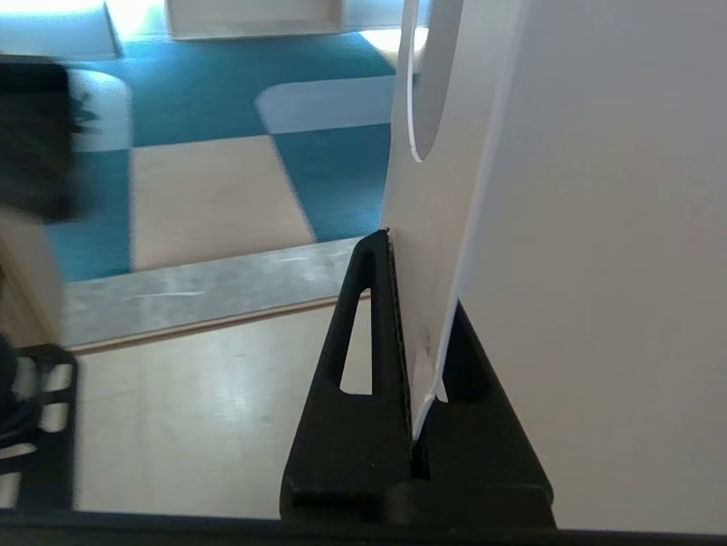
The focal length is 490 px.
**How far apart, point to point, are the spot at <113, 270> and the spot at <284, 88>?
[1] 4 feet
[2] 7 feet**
1

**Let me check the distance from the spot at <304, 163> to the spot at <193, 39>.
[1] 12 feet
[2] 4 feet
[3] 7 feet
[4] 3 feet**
2

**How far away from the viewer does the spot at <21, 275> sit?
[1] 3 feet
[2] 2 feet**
1

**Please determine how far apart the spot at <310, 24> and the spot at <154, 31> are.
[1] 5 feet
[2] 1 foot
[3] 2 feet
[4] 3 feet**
4

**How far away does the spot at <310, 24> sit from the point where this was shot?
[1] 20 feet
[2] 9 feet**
2

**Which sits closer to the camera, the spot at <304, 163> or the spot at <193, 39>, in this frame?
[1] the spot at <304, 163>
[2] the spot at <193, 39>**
1

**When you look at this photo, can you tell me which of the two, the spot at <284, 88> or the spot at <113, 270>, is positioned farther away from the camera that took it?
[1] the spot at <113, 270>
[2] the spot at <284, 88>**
2

